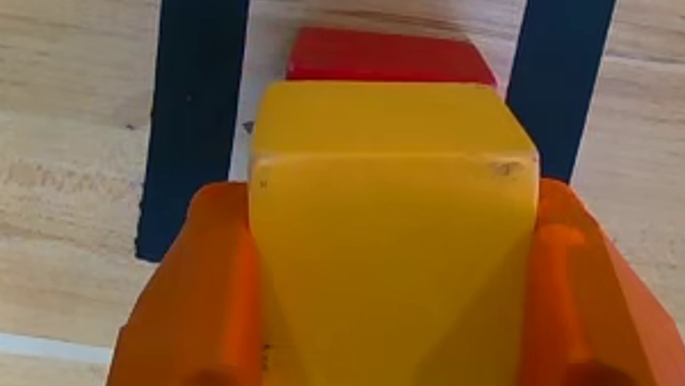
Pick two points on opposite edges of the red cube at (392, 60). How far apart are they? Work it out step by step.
Physical size ≈ 4.2 cm
Edges: (290, 52), (490, 68)
Apparent size = sqrt((490 - 290)^2 + (68 - 52)^2) = 201 px
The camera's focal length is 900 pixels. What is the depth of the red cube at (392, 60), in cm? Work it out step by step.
Depth = focal length * physical size / apparent size = 900 * 4.2 / 201 = 18.8 cm
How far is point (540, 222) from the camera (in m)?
0.13
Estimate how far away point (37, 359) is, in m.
0.23
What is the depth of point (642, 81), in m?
0.21
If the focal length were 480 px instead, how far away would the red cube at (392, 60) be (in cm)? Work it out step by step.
Depth = focal length * physical size / apparent size = 480 * 4.2 / 201 = 10.0 cm
